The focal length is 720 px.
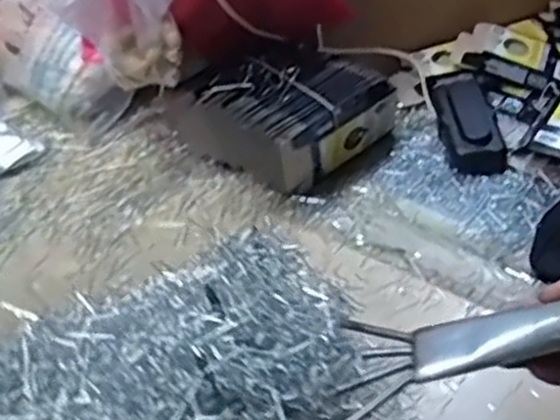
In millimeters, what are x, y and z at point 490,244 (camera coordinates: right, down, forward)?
(162, 26, 540)

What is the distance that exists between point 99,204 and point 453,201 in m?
0.29

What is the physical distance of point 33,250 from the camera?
2.005 ft

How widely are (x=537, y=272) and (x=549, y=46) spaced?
28.1cm

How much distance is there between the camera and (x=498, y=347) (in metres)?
0.33

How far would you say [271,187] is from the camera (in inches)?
24.28

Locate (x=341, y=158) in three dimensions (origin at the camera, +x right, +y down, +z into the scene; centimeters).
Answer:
(5.2, -4.2, 59.2)

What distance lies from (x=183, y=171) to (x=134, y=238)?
8.0 centimetres

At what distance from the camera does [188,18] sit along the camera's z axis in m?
0.58

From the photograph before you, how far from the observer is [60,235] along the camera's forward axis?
622 millimetres

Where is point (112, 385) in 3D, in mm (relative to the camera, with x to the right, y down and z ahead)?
(-78, 86, 376)

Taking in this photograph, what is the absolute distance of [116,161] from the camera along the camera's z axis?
68.2 centimetres

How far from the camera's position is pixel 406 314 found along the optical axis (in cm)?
50.9

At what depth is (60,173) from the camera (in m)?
0.68

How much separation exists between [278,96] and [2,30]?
0.28m

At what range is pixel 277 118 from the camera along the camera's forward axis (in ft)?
1.89

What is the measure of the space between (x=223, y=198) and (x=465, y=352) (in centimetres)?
32.1
